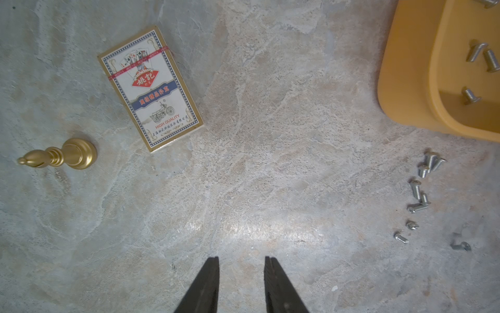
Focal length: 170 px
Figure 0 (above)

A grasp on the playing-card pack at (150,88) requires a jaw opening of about 5.3 cm.
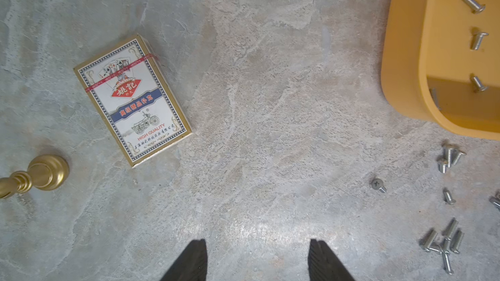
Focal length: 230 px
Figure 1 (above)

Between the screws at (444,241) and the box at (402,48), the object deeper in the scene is the screws.
